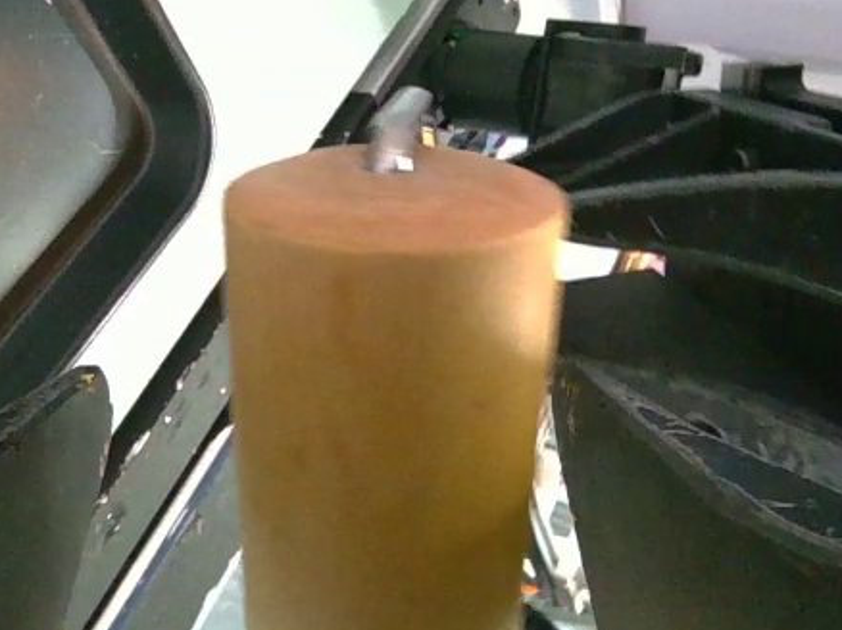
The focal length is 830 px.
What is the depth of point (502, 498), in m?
0.101
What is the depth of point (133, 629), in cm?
40.9
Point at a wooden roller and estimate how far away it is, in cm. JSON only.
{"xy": [389, 266], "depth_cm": 8.3}
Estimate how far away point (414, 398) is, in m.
0.089
